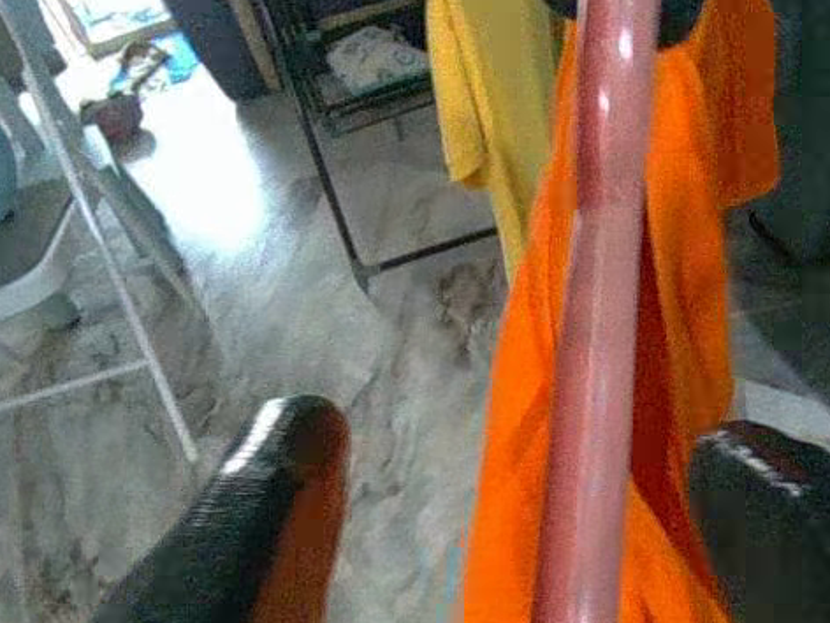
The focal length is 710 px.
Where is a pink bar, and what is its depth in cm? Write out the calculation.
Position in the image: (597, 337)
Edges: (554, 403), (632, 410)
Size in pixels = √((632 - 554)² + (410 - 403)²) = 78 px
Real size ≈ 1.1 cm
Depth = focal length × real size / size in pixels = 710 × 1.1 / 78 = 10.0 cm
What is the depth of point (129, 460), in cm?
124.4
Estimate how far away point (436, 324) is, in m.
1.38
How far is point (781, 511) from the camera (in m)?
0.08
